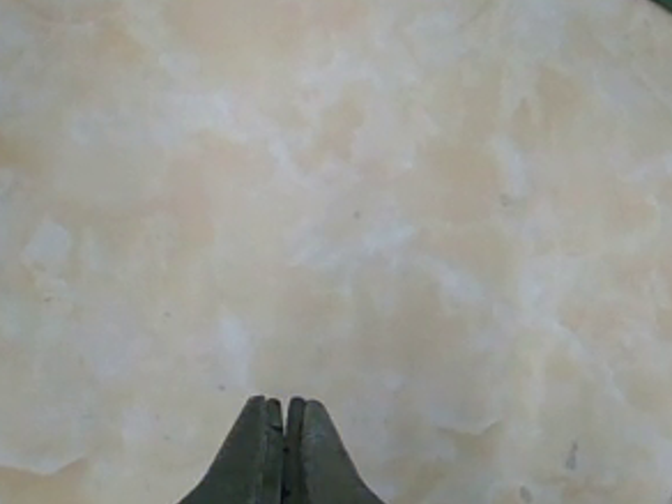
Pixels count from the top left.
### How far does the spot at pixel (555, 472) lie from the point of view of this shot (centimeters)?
It's about 36.1 cm away.

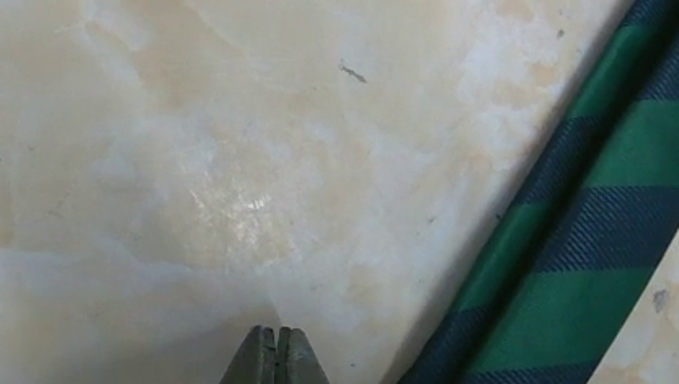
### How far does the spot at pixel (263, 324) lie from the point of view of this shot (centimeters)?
It's about 15.2 cm away.

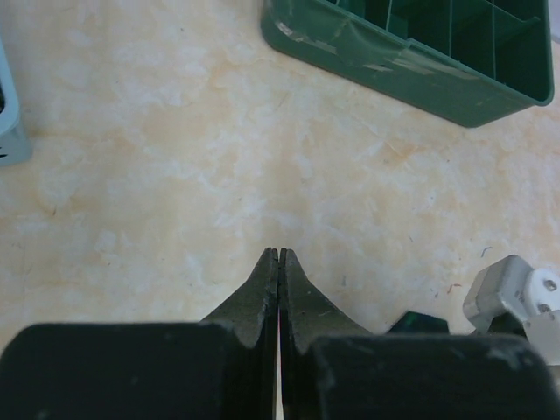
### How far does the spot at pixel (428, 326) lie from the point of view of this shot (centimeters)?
It's about 36.3 cm away.

